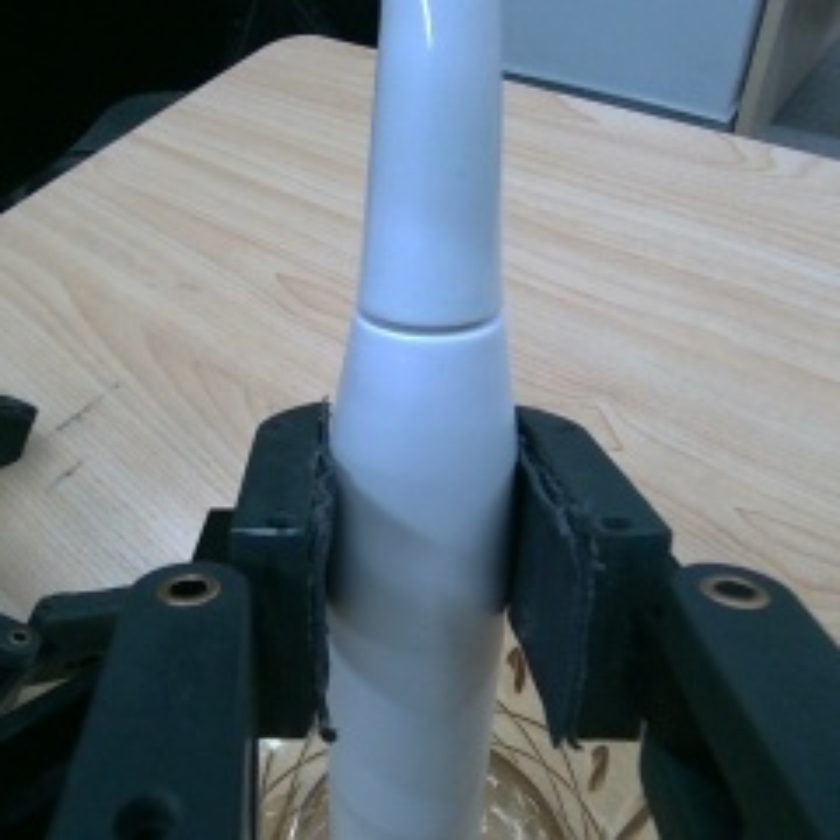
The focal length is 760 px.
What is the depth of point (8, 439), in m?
0.27
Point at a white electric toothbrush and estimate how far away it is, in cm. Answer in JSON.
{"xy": [425, 404], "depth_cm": 8.2}
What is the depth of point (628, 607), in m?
0.07
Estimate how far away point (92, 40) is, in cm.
135.2
